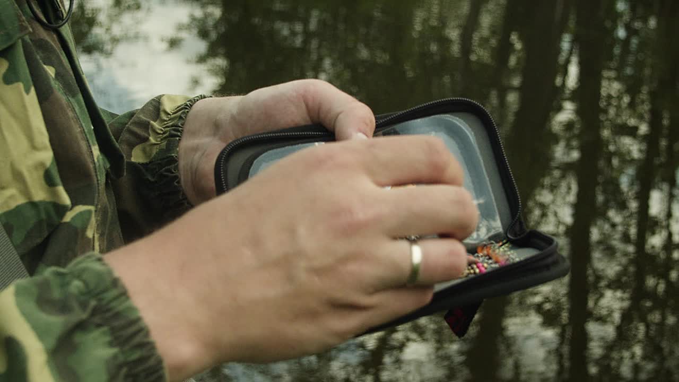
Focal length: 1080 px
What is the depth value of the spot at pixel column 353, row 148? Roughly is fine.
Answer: I'd estimate 48 cm.
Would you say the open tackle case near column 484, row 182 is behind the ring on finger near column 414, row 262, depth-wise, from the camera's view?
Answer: yes
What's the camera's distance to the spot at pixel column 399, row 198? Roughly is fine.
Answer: Approximately 47 cm.
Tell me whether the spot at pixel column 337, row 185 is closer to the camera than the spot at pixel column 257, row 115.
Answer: yes
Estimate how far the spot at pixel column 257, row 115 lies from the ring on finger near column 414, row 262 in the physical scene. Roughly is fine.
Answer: Straight line: 23 cm.
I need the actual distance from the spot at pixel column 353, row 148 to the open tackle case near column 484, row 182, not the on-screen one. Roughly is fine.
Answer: I'd say 15 cm.
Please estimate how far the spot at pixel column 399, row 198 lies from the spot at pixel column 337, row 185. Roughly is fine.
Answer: Just about 3 cm.
